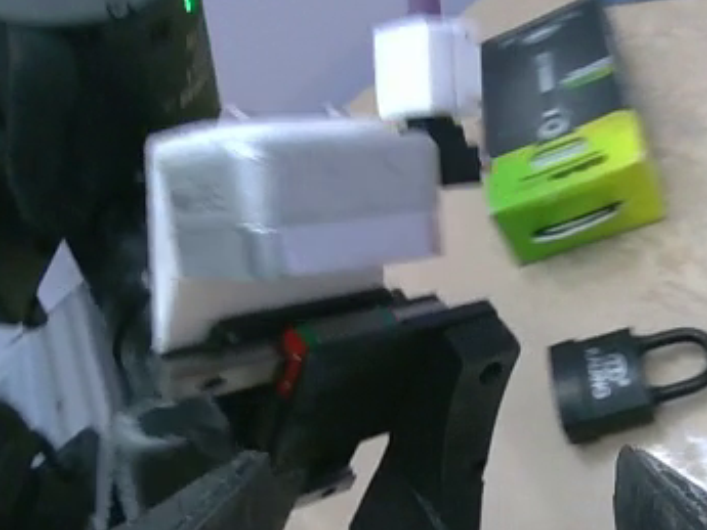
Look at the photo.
Q: Tell me if the green box at (566, 140) is nearer to the camera than 0.8 m. (Y/N)
A: Y
Q: Compare the depth of the point at (390, 213) and the black padlock at (628, 379); which is closer to the camera?
A: the point at (390, 213)
Q: Camera distance of the point at (640, 226)?
A: about 0.486 m
Q: does the point at (583, 338) sit closer to the lens than the point at (675, 48) does
(Y/N)
A: Y
Q: Please report the distance between the lens and the point at (603, 496).
A: about 0.388 m
Q: Give the depth of the point at (527, 134) relative to the camera.
A: about 0.516 m
